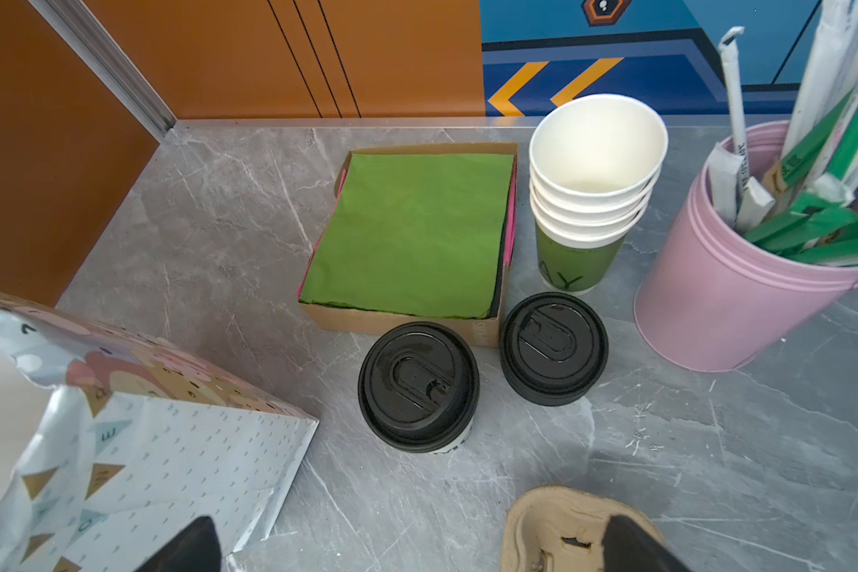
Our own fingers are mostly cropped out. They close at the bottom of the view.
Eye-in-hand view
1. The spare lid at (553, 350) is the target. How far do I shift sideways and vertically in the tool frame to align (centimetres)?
Shift 11.9 cm to the right and 8.5 cm down.
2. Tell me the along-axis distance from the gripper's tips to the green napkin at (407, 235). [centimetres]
Around 35.8 cm to go.
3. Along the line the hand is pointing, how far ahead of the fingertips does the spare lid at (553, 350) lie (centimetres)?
Around 22.2 cm forward.
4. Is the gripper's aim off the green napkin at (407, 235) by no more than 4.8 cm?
Yes
